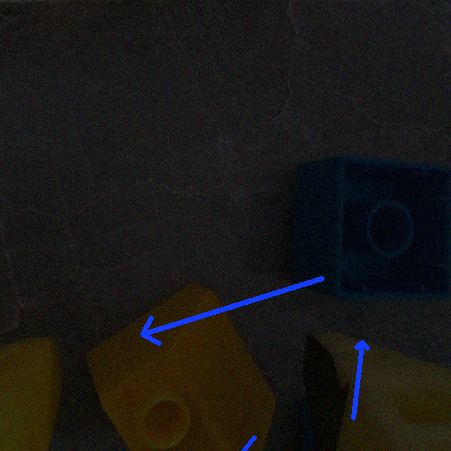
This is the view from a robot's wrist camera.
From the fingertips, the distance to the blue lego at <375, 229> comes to 0.06 m.
